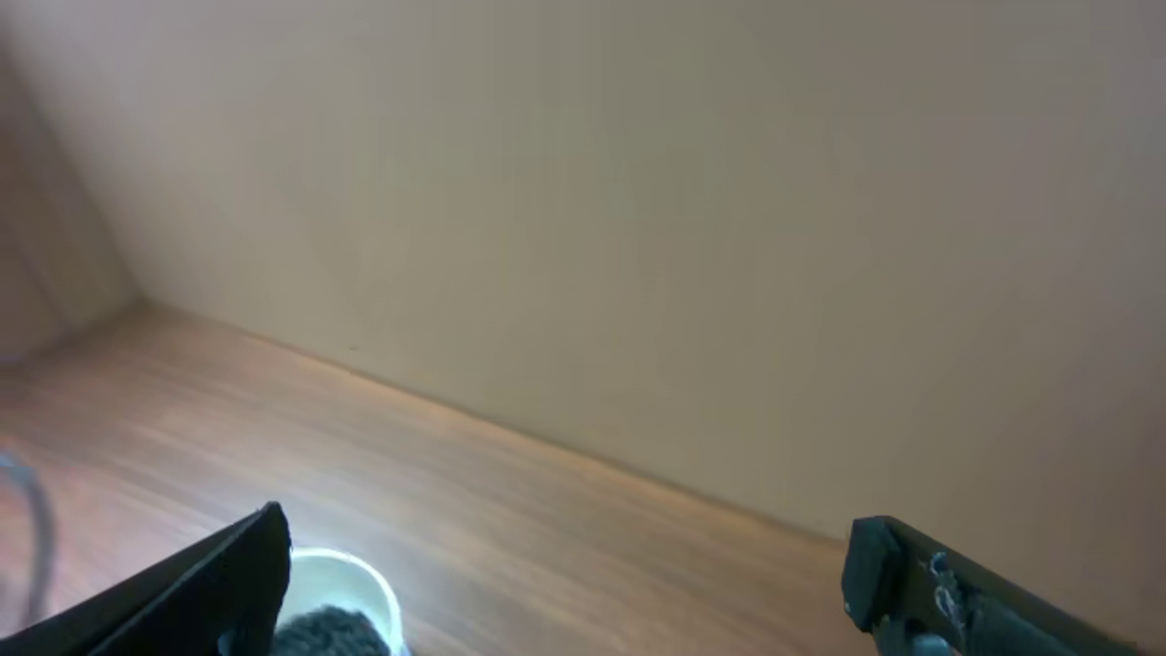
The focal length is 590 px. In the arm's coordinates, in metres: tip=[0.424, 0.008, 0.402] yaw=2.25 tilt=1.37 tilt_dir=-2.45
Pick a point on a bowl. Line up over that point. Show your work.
Bowl: at (347, 584)
Where the gripper would land: below the picture
Gap right in the picture ≈ -0.190 m
Gap up in the picture ≈ 0.193 m
Picture right, in the arm's axes = (cos(yaw), sin(yaw)) = (cos(2.25), sin(2.25)) = (-0.628, 0.778)
Picture up, in the arm's axes = (-sin(yaw), cos(yaw)) = (-0.778, -0.628)
Move = gap right * picture right + gap up * picture up = -0.190 * (-0.628, 0.778) + 0.193 * (-0.778, -0.628) = (-0.031, -0.269) m
Target = tip + move = (0.424, 0.008) + (-0.031, -0.269) = (0.393, -0.261) m
Length of the move = sqrt((-0.031)^2 + (-0.269)^2) = 0.271 m
Lined up to begin with (within 0.02 m)? 0.271 >= 0.02, so no
